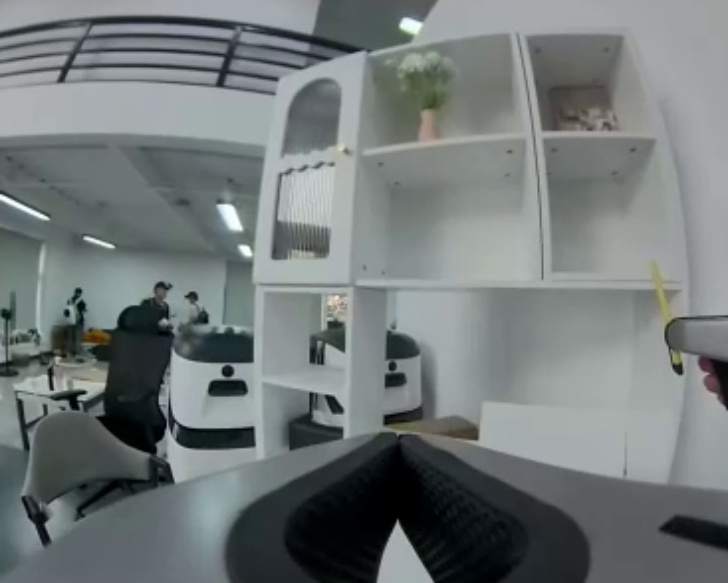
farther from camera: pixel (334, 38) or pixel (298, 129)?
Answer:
It's pixel (334, 38).
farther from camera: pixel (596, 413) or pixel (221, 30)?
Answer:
It's pixel (221, 30).
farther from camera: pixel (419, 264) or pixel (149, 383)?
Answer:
It's pixel (149, 383).
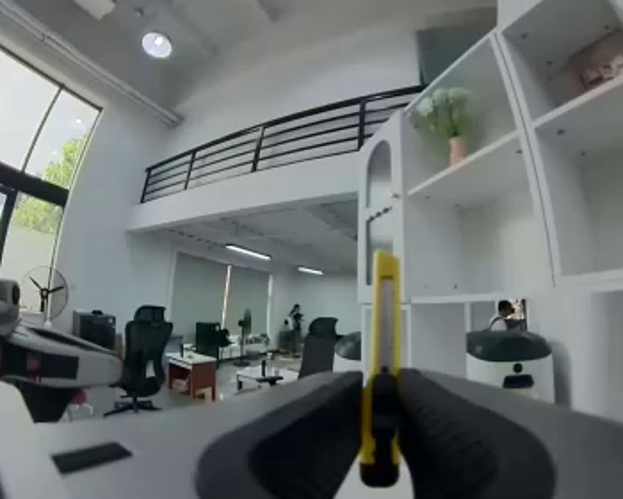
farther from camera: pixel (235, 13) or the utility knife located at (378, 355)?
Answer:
It's pixel (235, 13).
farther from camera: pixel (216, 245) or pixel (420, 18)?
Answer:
It's pixel (216, 245).
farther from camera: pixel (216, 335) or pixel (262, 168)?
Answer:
It's pixel (216, 335).
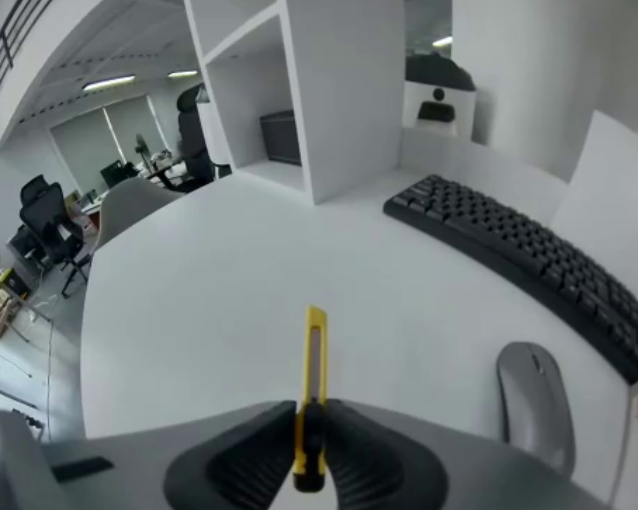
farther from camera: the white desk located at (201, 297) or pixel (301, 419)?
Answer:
It's the white desk located at (201, 297).
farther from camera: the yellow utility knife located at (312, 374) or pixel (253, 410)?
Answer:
It's the yellow utility knife located at (312, 374).
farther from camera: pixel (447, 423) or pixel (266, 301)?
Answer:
It's pixel (266, 301).
